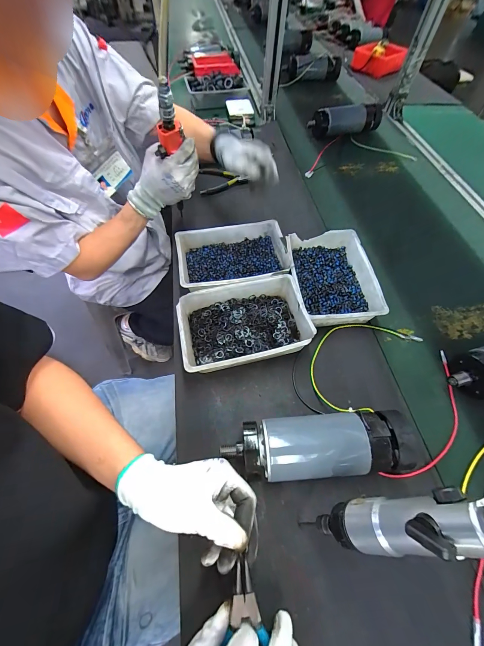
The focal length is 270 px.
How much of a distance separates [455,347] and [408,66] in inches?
37.82

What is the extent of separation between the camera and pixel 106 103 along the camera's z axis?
54.6 centimetres

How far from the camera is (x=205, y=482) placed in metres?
0.30

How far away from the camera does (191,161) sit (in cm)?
48.3

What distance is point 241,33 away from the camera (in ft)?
5.51

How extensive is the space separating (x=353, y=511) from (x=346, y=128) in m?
1.05

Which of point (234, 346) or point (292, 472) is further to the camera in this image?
point (234, 346)

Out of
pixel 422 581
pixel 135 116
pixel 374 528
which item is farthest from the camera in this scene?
pixel 135 116

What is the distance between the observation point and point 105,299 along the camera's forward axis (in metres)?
0.76

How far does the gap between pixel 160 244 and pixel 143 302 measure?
17.5 centimetres

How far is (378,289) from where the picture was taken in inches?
18.55

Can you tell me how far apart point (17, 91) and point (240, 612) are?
2.598ft

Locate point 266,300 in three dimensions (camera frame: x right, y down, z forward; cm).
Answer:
(4.5, -4.1, 49.5)

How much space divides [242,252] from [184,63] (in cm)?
108.7

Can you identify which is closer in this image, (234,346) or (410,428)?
(410,428)

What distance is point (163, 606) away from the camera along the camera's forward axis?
40.1cm

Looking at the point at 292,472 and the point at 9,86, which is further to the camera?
the point at 9,86

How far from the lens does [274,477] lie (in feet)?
1.08

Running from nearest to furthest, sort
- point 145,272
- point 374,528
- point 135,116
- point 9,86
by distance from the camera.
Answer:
point 374,528, point 9,86, point 135,116, point 145,272

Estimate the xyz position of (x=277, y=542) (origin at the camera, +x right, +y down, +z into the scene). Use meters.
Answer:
(0.042, 0.264, 0.329)

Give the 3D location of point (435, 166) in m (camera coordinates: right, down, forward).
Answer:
(0.570, -0.460, 0.805)

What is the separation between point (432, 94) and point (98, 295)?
4.321 feet

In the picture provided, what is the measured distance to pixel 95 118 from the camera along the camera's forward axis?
569 mm
